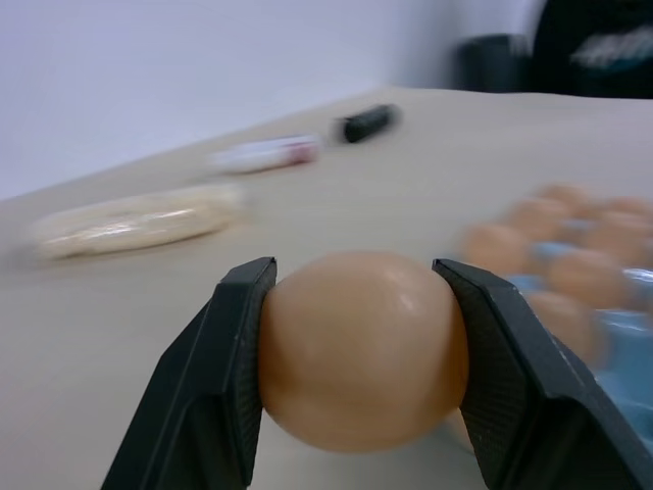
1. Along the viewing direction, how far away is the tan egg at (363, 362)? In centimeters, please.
7.3 cm.
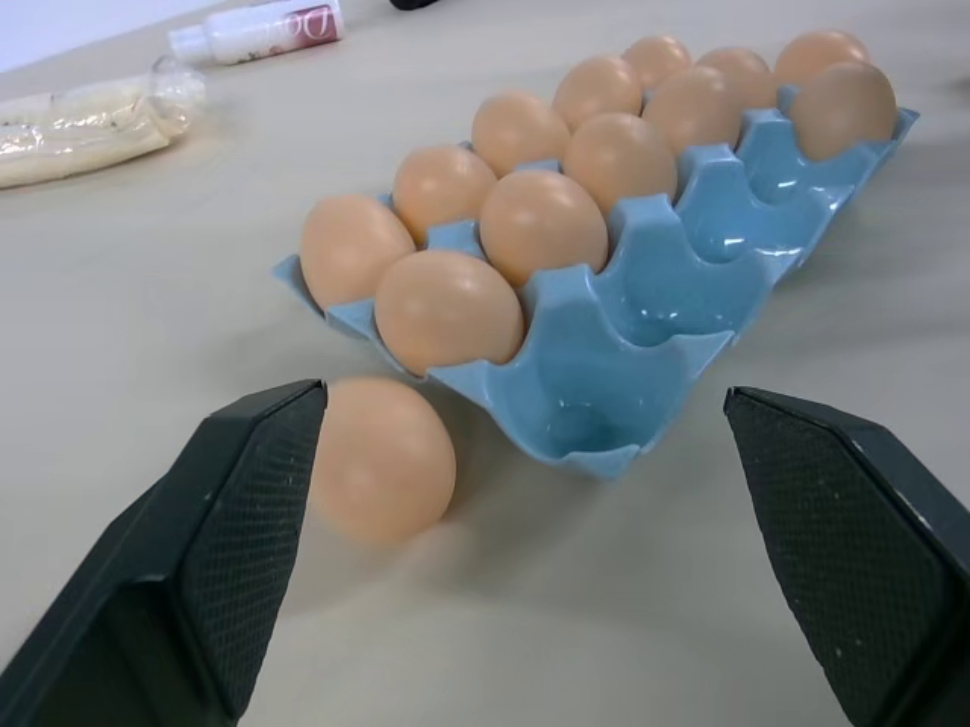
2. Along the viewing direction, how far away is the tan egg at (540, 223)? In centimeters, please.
18.2 cm.
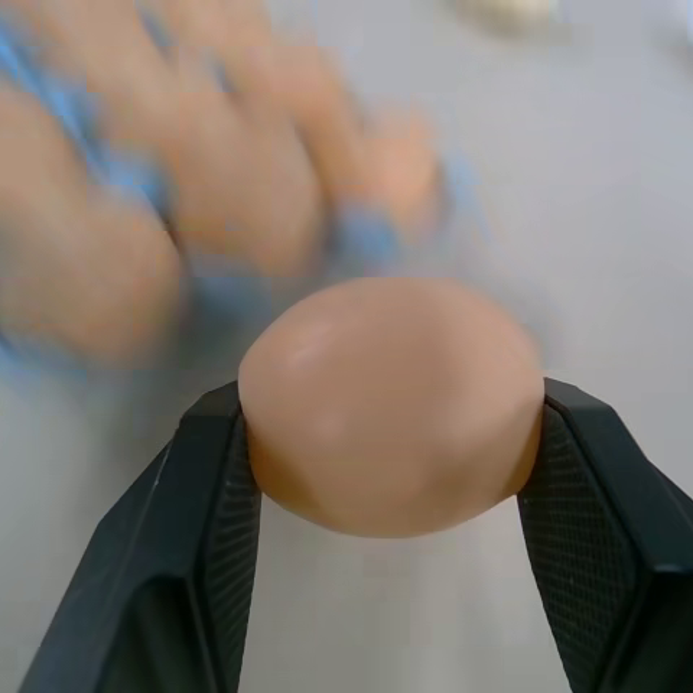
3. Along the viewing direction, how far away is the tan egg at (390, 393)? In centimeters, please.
7.6 cm.
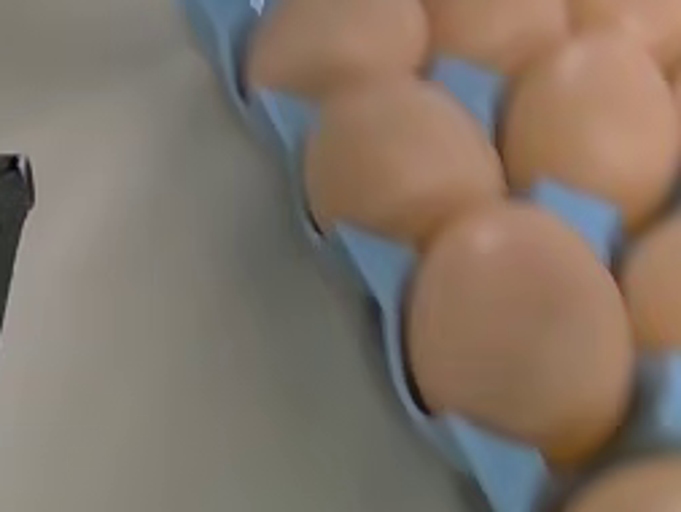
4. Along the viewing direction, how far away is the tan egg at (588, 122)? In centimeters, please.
24.9 cm.
